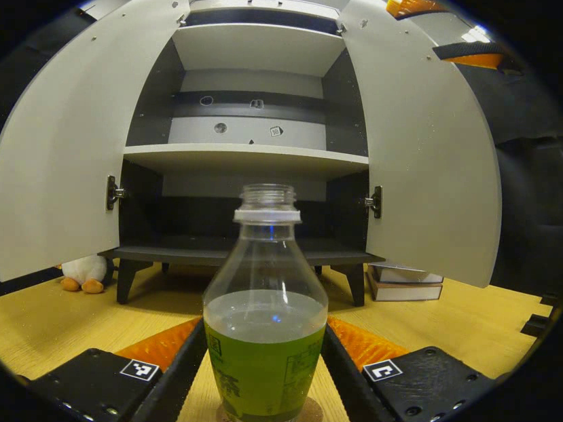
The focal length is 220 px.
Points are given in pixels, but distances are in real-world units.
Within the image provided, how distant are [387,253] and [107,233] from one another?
17.59 inches

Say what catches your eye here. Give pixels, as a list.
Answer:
- coaster [305, 420]

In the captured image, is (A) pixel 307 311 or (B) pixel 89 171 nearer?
(A) pixel 307 311

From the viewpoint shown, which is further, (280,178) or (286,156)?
(280,178)

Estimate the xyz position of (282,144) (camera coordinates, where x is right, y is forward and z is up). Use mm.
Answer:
(5, 611, 220)

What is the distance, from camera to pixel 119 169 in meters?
0.284

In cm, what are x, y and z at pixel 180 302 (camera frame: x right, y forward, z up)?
(-20.7, 38.4, -21.2)

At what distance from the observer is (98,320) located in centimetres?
22.8

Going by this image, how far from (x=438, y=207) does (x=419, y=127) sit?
0.130 meters

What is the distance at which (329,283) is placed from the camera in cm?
54.9

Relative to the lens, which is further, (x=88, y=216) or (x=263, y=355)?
(x=88, y=216)

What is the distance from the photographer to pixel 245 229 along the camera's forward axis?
0.097 meters

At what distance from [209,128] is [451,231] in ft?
2.038

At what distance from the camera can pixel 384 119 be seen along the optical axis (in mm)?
322

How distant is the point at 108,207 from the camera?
258mm

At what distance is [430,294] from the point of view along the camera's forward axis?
40.6 centimetres

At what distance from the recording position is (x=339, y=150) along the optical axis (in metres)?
0.539

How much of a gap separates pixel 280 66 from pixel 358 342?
78.0 cm
